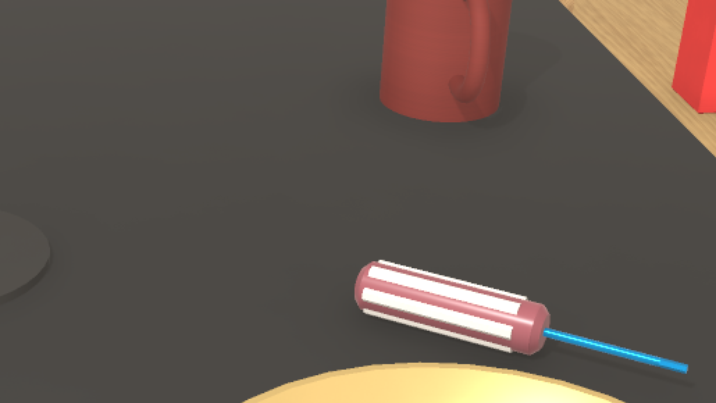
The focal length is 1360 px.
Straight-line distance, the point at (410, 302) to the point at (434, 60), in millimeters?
225 mm
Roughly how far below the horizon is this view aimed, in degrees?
25 deg
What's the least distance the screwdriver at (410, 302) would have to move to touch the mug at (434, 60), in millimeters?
169 mm
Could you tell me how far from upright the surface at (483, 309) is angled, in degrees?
36 deg
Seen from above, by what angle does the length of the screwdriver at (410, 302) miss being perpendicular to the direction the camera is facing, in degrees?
23 deg
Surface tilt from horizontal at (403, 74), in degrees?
90 deg
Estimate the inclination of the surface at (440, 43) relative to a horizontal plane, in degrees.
90 deg
